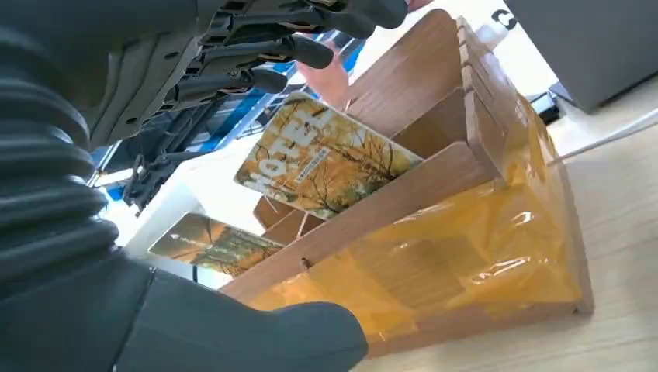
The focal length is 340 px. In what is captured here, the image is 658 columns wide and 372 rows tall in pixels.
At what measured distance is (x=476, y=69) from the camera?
0.15 metres

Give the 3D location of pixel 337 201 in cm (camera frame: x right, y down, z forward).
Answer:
(0.0, 0.4, 14.4)

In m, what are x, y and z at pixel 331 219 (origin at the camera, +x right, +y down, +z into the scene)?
(-0.002, 0.012, 0.147)

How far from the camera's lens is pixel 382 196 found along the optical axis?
0.426 feet

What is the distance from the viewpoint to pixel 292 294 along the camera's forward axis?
0.580ft

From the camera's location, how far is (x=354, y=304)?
0.16m

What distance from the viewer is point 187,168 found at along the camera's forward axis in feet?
1.77

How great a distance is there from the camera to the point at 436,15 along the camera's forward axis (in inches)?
8.78

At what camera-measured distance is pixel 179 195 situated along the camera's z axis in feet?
1.95

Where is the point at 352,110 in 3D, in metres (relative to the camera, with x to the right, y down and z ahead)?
(0.012, -0.062, 0.252)

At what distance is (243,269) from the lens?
0.637 feet

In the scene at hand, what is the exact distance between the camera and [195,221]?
153 millimetres
